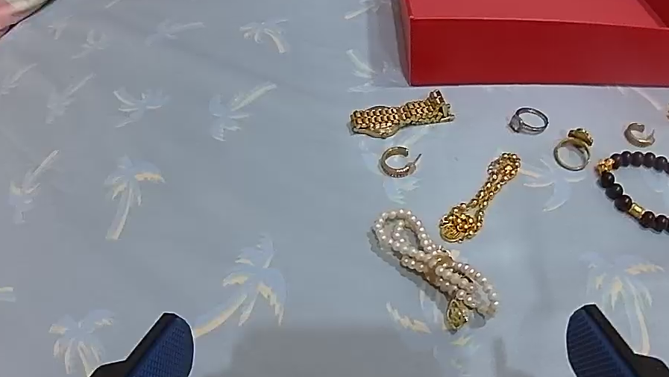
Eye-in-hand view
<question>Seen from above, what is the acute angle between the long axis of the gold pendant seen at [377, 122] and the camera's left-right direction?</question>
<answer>4°</answer>
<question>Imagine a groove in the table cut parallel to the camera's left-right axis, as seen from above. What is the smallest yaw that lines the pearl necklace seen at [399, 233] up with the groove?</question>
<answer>56°</answer>
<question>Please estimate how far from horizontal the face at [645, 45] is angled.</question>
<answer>90°</answer>
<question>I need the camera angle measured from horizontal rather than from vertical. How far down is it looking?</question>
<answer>51°</answer>
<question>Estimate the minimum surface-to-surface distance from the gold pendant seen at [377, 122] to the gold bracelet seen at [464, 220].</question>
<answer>4 cm</answer>
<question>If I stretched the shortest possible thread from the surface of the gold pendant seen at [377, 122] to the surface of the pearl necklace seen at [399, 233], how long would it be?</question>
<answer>5 cm</answer>
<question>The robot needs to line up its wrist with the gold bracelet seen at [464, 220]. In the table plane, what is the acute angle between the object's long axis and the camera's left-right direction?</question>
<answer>46°</answer>
